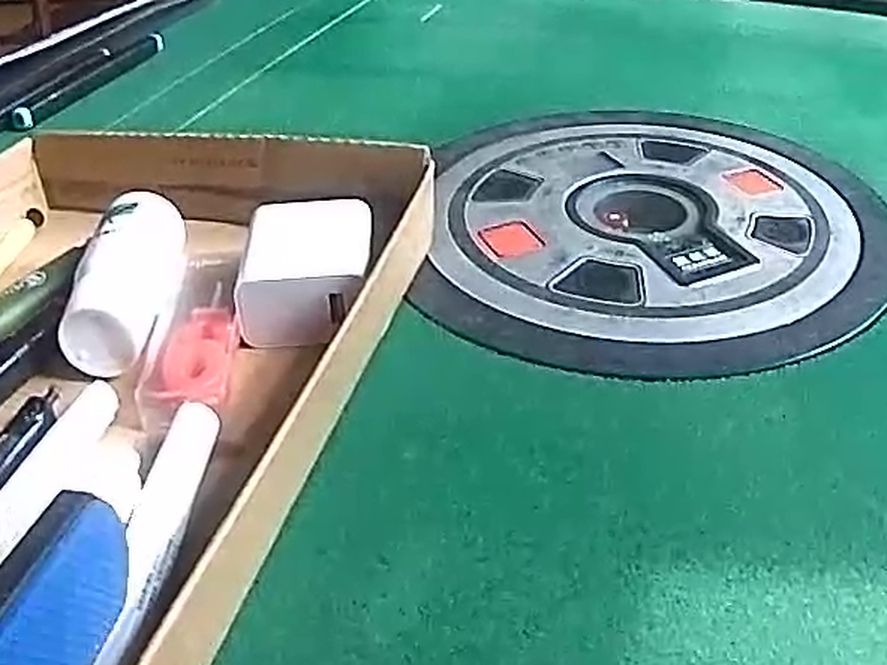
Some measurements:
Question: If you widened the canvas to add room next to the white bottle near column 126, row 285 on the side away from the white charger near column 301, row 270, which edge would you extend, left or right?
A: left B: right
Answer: A: left

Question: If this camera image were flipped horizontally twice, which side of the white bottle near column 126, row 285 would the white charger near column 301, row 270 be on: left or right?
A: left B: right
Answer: B: right

